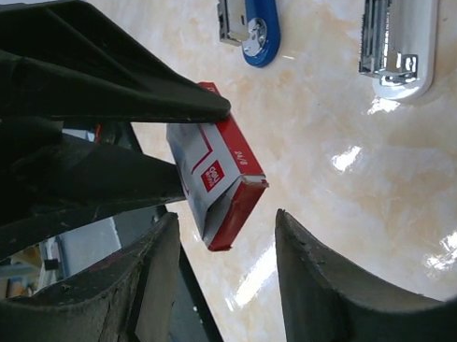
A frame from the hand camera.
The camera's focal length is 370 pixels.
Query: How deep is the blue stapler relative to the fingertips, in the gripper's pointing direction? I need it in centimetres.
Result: approx. 18.9 centimeters
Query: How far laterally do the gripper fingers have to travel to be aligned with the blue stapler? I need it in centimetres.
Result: right 1.3 centimeters
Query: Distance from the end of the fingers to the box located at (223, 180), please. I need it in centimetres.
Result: approx. 2.1 centimeters
